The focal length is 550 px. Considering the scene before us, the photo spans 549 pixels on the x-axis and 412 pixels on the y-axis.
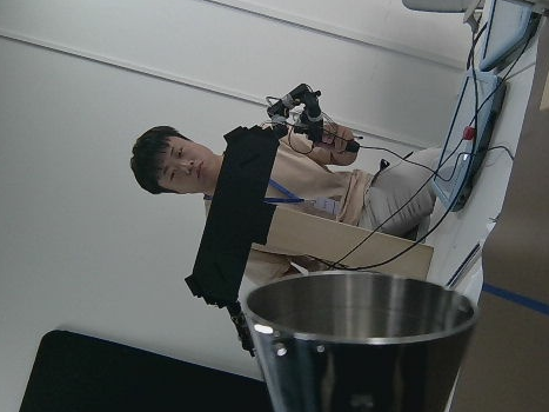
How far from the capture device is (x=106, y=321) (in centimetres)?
257.2

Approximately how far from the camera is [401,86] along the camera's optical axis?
8.656 feet

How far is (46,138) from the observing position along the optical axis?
8.599 feet

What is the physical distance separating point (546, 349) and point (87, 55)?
2560 mm

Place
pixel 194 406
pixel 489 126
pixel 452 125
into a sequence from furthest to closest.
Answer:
pixel 194 406
pixel 452 125
pixel 489 126

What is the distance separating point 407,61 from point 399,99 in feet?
0.63

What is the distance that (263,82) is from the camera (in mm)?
2640

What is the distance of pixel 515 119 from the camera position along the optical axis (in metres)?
0.99

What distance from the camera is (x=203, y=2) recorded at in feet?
8.70

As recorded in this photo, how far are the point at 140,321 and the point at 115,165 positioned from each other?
737mm

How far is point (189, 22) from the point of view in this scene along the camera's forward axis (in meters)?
2.65

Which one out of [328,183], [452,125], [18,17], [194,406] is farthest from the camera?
[18,17]

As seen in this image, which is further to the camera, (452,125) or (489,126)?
(452,125)

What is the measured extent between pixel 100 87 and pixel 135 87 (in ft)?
0.54

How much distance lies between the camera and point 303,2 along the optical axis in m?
2.65

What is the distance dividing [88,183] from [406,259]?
178.4 cm

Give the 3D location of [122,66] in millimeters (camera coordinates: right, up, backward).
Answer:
(-718, 662, -2637)

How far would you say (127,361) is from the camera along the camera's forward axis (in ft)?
8.24

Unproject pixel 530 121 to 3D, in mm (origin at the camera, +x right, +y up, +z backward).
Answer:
(323, 106, -672)

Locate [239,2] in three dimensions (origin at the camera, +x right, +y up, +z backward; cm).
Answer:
(-16.9, 97.9, -264.3)

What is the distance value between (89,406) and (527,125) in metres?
2.37

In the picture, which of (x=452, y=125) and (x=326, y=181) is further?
(x=326, y=181)

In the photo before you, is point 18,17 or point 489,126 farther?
point 18,17
